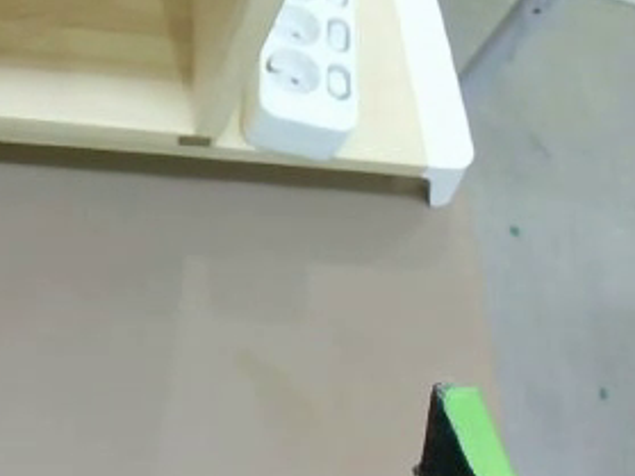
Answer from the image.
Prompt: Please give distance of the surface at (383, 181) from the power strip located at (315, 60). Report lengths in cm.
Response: 12.9

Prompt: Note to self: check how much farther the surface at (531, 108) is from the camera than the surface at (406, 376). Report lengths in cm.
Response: 150.4

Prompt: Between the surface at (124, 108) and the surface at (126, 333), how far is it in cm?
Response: 14.5

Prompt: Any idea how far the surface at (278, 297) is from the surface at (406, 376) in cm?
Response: 10.7

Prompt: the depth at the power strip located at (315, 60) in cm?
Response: 55.2

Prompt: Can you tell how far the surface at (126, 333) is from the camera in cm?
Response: 52.1

